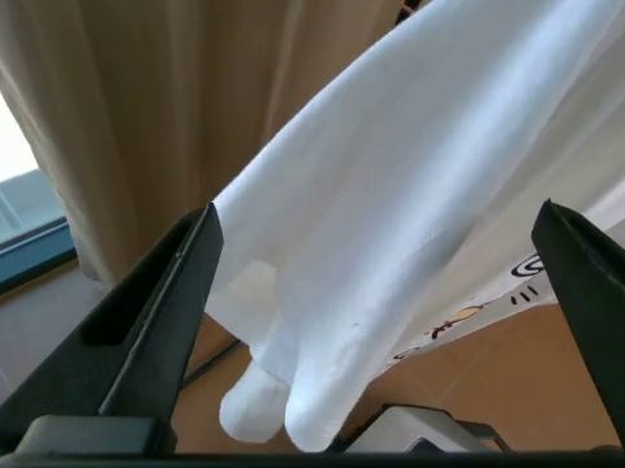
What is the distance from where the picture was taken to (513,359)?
1.362 meters

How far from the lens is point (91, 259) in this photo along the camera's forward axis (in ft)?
3.329

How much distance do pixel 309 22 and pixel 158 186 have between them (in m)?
0.460

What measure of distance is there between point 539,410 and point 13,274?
1.557m

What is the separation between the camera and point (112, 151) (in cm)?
82.1

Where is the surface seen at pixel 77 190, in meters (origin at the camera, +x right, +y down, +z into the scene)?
(-0.407, -0.076, 0.778)

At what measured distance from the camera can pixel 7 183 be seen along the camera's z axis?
113.2 cm

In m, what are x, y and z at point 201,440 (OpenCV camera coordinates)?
(-0.269, 0.506, 1.061)

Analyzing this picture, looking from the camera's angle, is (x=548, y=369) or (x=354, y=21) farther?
(x=548, y=369)

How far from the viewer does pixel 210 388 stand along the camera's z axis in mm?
1134

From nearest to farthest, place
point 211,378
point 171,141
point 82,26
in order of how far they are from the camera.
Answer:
point 82,26 < point 171,141 < point 211,378

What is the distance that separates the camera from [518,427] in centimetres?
124.4

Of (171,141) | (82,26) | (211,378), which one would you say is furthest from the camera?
(211,378)

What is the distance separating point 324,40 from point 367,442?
2.779ft

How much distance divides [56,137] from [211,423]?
0.752 metres

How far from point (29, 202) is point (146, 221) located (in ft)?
1.287

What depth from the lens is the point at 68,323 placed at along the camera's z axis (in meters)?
1.157

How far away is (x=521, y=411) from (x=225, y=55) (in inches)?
50.82

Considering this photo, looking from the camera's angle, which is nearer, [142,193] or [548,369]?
[142,193]

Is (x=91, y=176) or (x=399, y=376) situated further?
(x=399, y=376)

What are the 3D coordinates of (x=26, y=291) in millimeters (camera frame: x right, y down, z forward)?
(-748, 153, 1182)

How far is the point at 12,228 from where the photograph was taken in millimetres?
1202

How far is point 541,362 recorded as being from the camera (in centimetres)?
137.8
